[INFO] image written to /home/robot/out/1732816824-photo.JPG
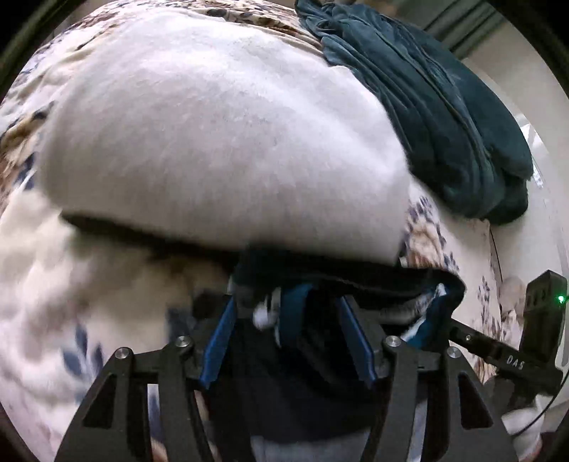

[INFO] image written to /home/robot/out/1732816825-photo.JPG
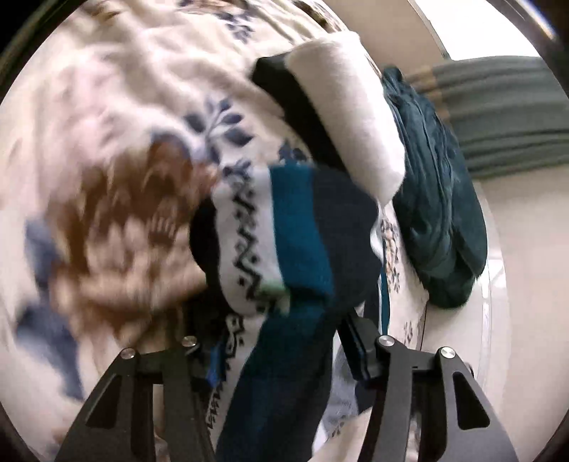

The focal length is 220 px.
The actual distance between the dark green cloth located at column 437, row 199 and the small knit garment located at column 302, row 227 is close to 51.4 centimeters.
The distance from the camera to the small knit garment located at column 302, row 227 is 8.1 centimeters.
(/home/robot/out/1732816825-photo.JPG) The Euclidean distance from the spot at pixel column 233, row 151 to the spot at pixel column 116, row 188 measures 9.8 centimeters.
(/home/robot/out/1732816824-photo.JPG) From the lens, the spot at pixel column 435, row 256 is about 24.1 centimeters away.
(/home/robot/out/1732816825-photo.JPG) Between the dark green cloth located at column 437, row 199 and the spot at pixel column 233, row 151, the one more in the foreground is the spot at pixel column 233, row 151.
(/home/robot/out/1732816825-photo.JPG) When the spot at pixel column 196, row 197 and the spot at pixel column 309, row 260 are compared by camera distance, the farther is the spot at pixel column 196, row 197.
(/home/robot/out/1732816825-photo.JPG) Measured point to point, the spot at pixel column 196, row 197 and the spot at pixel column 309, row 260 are 9.9 centimeters apart.
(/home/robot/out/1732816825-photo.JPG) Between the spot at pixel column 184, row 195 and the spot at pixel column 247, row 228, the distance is 8.0 centimeters.
